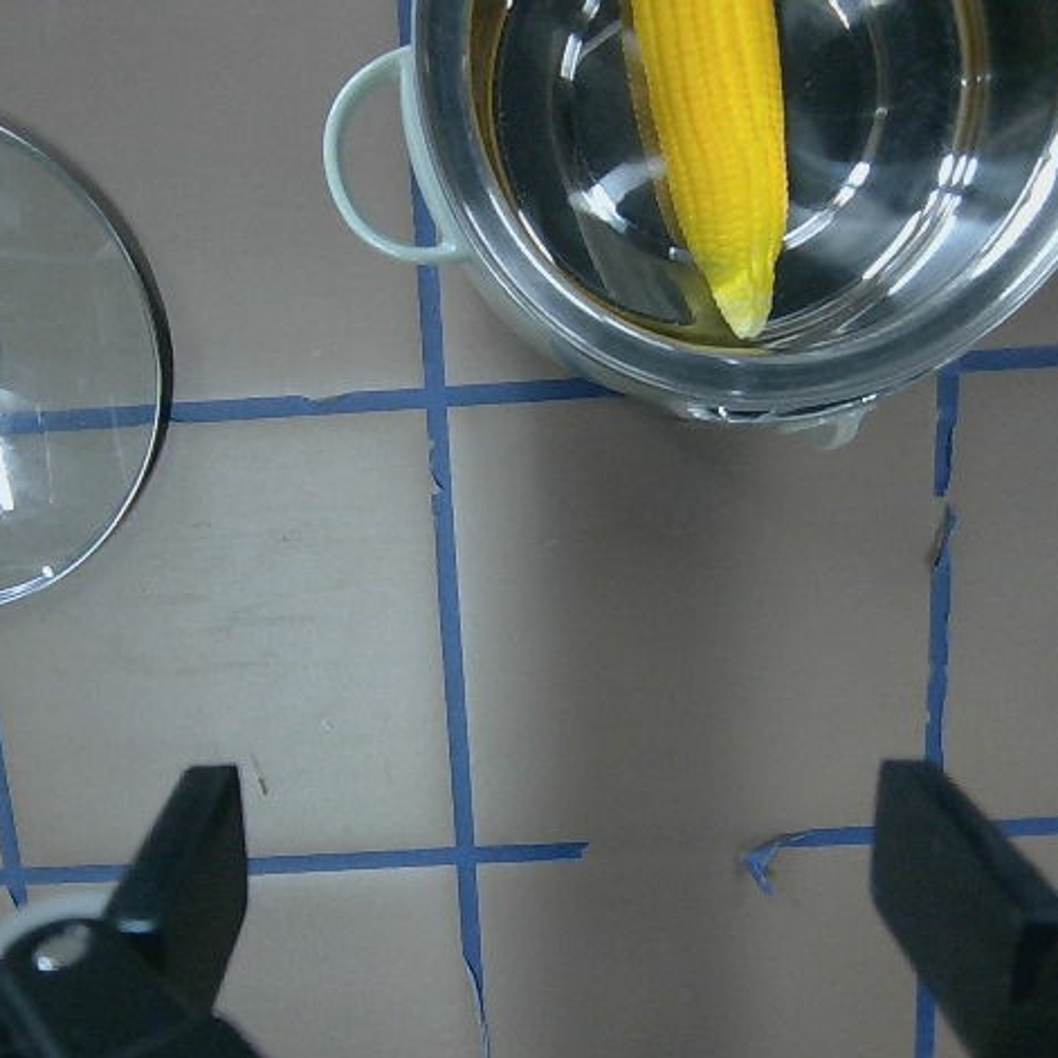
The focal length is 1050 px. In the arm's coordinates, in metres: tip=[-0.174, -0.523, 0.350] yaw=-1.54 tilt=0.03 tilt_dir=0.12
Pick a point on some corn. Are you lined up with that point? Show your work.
Corn: pixel (710, 50)
Where the gripper would land: (524, 482)
Offset right in the picture ≈ 0.068 m
Offset up in the picture ≈ 0.169 m
Picture right, in the arm's axes = (cos(yaw), sin(yaw)) = (cos(-1.54), sin(-1.54)) = (0.031, -1.000)
Picture up, in the arm's axes = (-sin(yaw), cos(yaw)) = (1.000, 0.031)
Move = offset right × picture right + offset up × picture up = 0.068 × (0.031, -1.000) + 0.169 × (1.000, 0.031) = (0.171, -0.063) m
Target = tip + move = (-0.174, -0.523) + (0.171, -0.063) = (-0.003, -0.586) m
Distance to move = √(0.171² + (-0.063)²) = 0.182 m
Lined up (within 0.02 m)? 0.182 ≥ 0.02, so no
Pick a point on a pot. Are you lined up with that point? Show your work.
Pot: pixel (960, 129)
Where the gripper would land: (524, 482)
Offset right in the picture ≈ 0.172 m
Offset up in the picture ≈ 0.146 m
Picture right, in the arm's axes = (cos(yaw), sin(yaw)) = (cos(-1.54), sin(-1.54)) = (0.031, -1.000)
Picture up, in the arm's axes = (-sin(yaw), cos(yaw)) = (1.000, 0.031)
Move = offset right × picture right + offset up × picture up = 0.172 × (0.031, -1.000) + 0.146 × (1.000, 0.031) = (0.151, -0.167) m
Target = tip + move = (-0.174, -0.523) + (0.151, -0.167) = (-0.023, -0.690) m
Distance to move = √(0.151² + (-0.167)²) = 0.225 m
Lined up (within 0.02 m)? 0.225 ≥ 0.02, so no
